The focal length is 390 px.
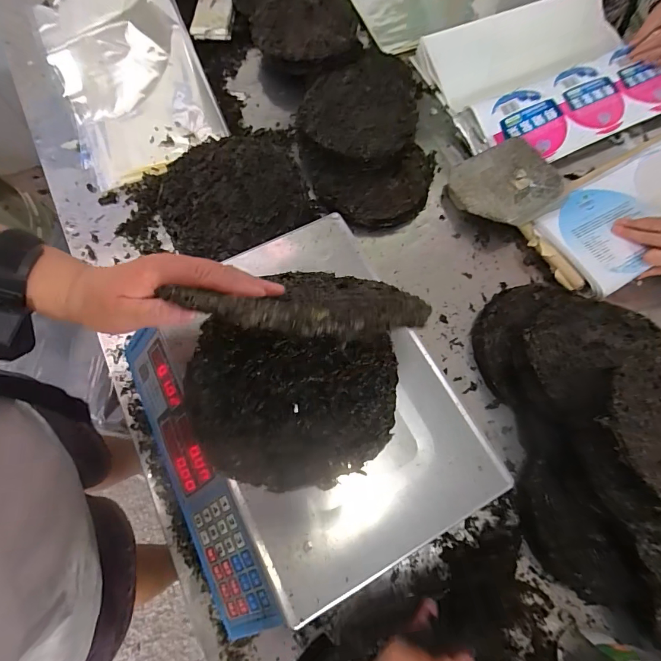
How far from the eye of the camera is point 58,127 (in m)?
0.717

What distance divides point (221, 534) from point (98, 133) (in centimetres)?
71.7

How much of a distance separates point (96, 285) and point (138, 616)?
113.8 centimetres

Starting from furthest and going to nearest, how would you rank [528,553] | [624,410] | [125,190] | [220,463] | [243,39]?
1. [243,39]
2. [125,190]
3. [528,553]
4. [624,410]
5. [220,463]

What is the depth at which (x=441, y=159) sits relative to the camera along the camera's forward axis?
711 mm

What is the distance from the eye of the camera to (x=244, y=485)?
343 mm

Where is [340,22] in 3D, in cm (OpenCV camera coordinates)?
(1.9, -58.7, 74.4)

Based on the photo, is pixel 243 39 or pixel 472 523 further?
pixel 243 39

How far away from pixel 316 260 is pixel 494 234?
1.285ft

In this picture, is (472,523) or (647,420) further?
(472,523)

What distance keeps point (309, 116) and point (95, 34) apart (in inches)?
18.28

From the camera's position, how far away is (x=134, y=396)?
21.57 inches

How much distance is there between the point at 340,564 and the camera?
328mm

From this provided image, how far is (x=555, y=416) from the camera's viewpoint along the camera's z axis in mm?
476

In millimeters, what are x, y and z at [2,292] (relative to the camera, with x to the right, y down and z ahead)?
(-229, -27, 273)

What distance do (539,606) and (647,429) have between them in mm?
257

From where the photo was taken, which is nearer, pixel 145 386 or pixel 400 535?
pixel 400 535

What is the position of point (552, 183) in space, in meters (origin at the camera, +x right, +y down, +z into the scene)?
(0.347, -0.230, 0.612)

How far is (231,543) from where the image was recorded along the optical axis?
1.227 ft

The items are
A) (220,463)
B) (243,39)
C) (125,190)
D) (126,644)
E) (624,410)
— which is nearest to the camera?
(220,463)

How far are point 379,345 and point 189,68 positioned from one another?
711mm

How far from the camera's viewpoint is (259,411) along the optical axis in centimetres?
35.2

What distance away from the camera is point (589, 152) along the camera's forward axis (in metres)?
0.748
